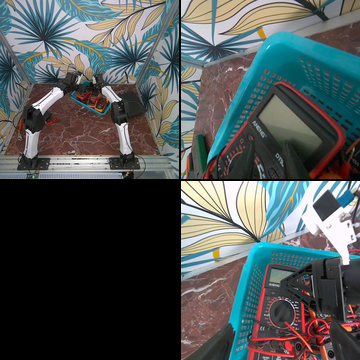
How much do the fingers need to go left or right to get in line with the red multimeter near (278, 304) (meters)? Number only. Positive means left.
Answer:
0.007
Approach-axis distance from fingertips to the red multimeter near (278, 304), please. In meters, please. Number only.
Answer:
0.073
